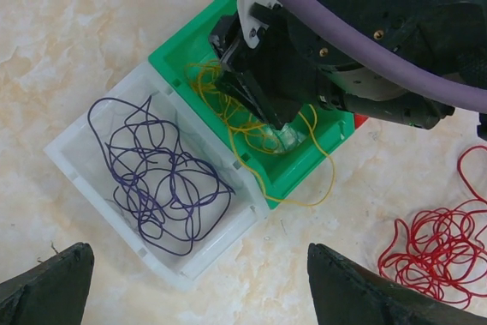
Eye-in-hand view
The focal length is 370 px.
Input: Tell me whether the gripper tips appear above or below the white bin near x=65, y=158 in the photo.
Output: below
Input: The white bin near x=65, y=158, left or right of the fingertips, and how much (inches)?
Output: left by 4.6
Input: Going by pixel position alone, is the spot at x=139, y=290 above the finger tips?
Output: no
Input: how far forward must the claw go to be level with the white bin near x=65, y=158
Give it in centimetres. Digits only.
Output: 15.8
